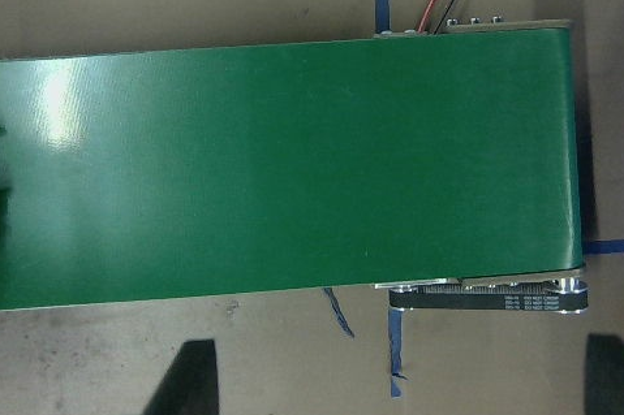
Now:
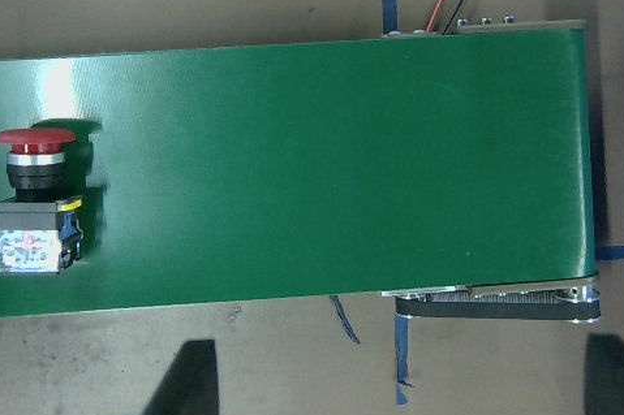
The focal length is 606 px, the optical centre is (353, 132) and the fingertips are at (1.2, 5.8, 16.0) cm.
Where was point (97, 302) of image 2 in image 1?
[89, 296]
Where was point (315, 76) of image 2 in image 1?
[309, 74]
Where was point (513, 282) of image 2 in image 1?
[503, 274]
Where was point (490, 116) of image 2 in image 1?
[479, 113]
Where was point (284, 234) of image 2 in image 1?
[278, 228]
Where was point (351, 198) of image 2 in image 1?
[342, 193]
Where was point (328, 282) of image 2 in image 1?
[322, 275]
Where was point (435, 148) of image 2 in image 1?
[425, 145]
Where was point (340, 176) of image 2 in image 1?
[332, 171]
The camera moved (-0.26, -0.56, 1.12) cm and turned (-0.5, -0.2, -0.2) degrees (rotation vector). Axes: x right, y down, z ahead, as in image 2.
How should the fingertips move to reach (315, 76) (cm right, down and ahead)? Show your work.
In image 1: (309, 74)
Lens distortion: small
Corrected for the turn = (309, 74) rotated by (0.5, 0.2, 0.2) degrees = (311, 69)
Parallax in y = 69 − 76 = -7 px, too small to triangulate
Estimated depth ≈ 35.6 cm
Right of the camera = (x − centre x) × depth ÷ focal length = (315 − 353) × 35.6 ÷ 606 = -2.2 cm
Down from the camera = (y − centre y) × depth ÷ focal length = (76 − 132) × 35.6 ÷ 606 = -3.3 cm
From the fingertips = (right, down, depth) − fingertips = (-2.2, -3.3, 35.6) − (1.2, 5.8, 16.0) = (-3.4, -9.1, 19.6) cm
Would the fingertips close on that exact spot? no
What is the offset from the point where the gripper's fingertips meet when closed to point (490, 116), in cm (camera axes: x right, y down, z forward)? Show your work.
In image 1: (479, 113)
Lens distortion: small
Corrected for the turn = (479, 113) rotated by (0.5, 0.2, 0.2) degrees = (481, 108)
Parallax in x = 481 − 490 = -9 px, too small to triangulate
Estimated depth ≈ 36.2 cm
Right of the camera = (x − centre x) × depth ÷ focal length = (490 − 353) × 36.2 ÷ 606 = 8.2 cm
Down from the camera = (y − centre y) × depth ÷ focal length = (116 − 132) × 36.2 ÷ 606 = -1.0 cm
From the fingertips = (right, down, depth) − fingertips = (8.2, -1.0, 36.2) − (1.2, 5.8, 16.0) = (7.0, -6.8, 20.2) cm
Would the fingertips close on that exact spot? no
